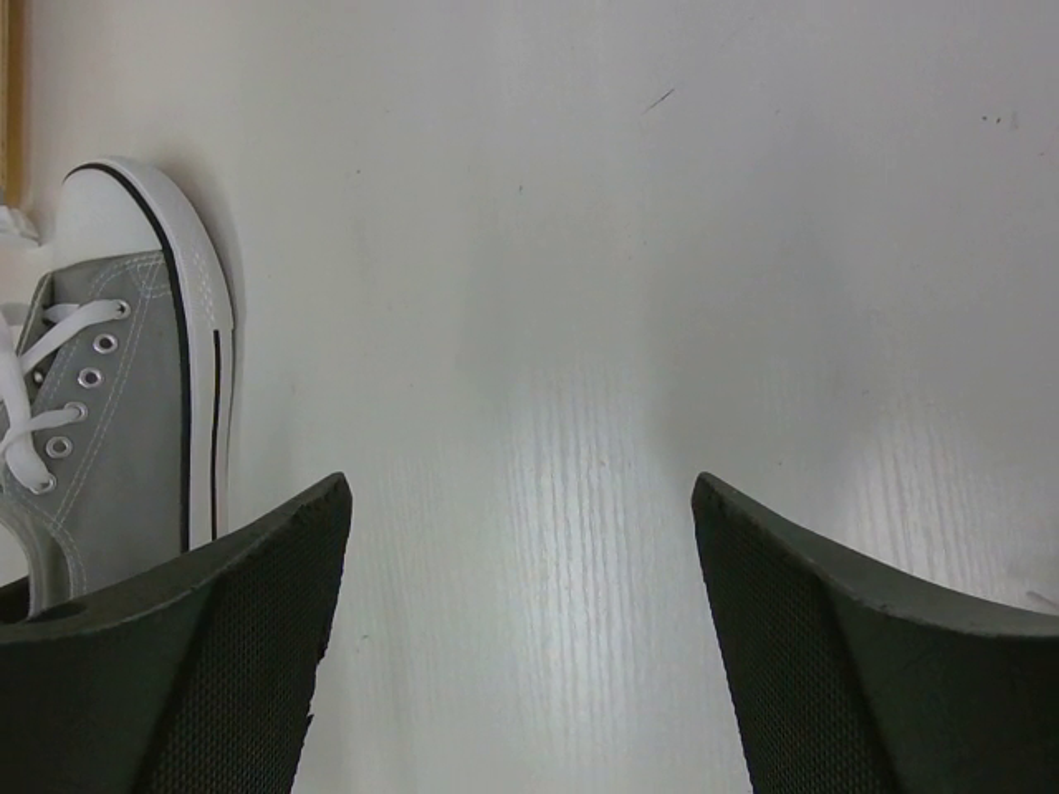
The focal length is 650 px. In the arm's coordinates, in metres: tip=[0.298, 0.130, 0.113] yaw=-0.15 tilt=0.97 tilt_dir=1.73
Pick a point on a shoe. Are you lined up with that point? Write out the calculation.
Shoe: pixel (116, 379)
Where the gripper would land if lowered straight down: (632, 463)
Offset right in the picture ≈ -0.223 m
Offset up in the picture ≈ 0.035 m
Picture right, in the arm's axes = (cos(yaw), sin(yaw)) = (cos(-0.15), sin(-0.15)) = (0.989, -0.149)
Picture up, in the arm's axes = (-sin(yaw), cos(yaw)) = (0.149, 0.989)
Move = offset right × picture right + offset up × picture up = -0.223 × (0.989, -0.149) + 0.035 × (0.149, 0.989) = (-0.215, 0.068) m
Goal = tip + move = (0.298, 0.130) + (-0.215, 0.068) = (0.083, 0.198) m
Distance to move = √((-0.215)² + 0.068²) = 0.225 m
Lined up (within 0.02 m)? 0.225 ≥ 0.02, so no
